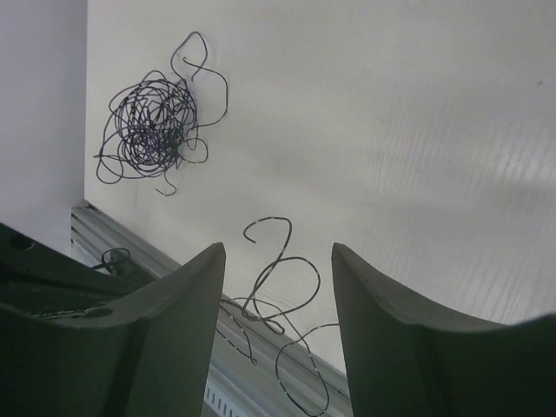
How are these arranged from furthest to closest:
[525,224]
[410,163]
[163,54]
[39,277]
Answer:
[163,54] → [410,163] → [525,224] → [39,277]

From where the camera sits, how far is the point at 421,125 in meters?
0.247

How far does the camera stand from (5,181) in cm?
62.5

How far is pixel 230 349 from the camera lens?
16.34 inches

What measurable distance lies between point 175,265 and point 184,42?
0.963 ft

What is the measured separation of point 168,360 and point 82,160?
0.758 m

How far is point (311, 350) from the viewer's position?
334 millimetres

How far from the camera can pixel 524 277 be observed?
8.47 inches

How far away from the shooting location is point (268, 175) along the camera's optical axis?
34.8 centimetres

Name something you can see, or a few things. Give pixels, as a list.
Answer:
- cables [148, 130]

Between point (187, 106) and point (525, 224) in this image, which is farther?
point (187, 106)

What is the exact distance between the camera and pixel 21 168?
2.088ft

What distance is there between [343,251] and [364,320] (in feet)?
0.138

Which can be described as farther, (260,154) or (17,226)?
(17,226)

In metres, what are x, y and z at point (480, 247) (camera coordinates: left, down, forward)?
(-0.138, 0.023, 0.229)

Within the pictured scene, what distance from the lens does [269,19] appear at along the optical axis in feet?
1.079

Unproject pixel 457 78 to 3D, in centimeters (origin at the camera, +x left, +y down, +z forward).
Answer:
(-12.2, -9.2, 22.9)

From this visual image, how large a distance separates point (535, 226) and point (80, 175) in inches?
30.61
